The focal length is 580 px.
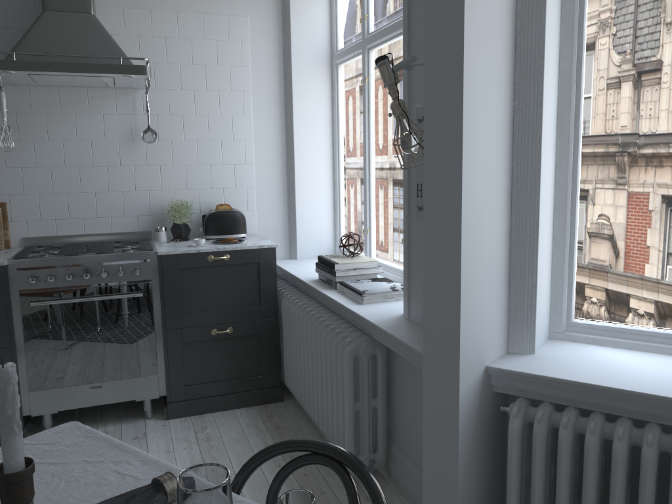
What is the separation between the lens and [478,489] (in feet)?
6.51

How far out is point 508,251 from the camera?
2022 mm

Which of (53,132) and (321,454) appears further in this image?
(53,132)

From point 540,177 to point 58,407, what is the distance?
289 centimetres

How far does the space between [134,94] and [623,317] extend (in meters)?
3.17

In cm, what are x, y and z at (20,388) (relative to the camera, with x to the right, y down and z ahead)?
(-176, 76, 325)

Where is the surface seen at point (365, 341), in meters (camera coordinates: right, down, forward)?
(0.13, 0.41, 2.67)

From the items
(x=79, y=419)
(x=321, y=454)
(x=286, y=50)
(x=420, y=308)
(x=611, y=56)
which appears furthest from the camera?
(x=286, y=50)

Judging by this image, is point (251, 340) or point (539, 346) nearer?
point (539, 346)

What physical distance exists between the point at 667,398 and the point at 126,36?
3.59m

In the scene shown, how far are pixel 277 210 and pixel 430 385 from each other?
2581 mm

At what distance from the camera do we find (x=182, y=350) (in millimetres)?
3519

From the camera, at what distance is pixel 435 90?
1.74 m

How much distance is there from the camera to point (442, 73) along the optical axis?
5.63 feet

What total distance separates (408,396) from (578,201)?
1120 millimetres

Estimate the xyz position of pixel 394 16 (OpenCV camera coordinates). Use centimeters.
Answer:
(33, -133, 328)

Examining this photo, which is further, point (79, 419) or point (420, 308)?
point (79, 419)

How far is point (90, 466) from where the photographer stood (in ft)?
4.35

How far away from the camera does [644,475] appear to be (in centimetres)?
168

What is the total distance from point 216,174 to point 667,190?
2870mm

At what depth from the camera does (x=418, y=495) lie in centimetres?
255

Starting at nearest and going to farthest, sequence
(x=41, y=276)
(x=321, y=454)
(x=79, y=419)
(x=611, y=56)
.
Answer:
(x=321, y=454)
(x=611, y=56)
(x=41, y=276)
(x=79, y=419)

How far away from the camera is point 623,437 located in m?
1.72
